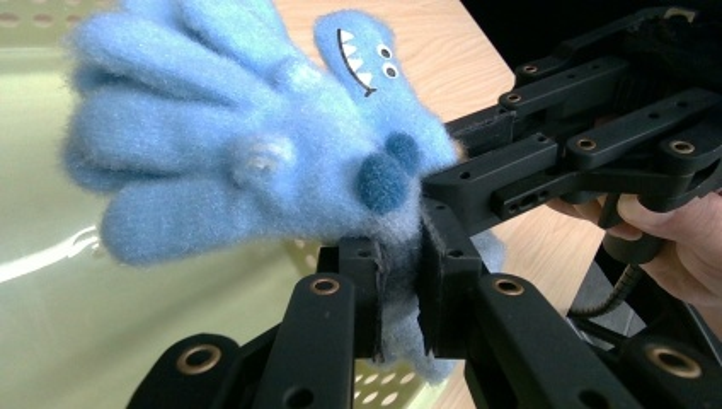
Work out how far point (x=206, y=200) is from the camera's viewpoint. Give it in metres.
0.093 m
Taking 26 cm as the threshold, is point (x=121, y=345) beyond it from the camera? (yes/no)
No
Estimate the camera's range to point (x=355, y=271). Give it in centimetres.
7.8 cm
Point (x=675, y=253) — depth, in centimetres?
17.0 cm
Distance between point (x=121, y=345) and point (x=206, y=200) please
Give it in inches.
5.7 in
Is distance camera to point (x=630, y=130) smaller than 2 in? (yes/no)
No
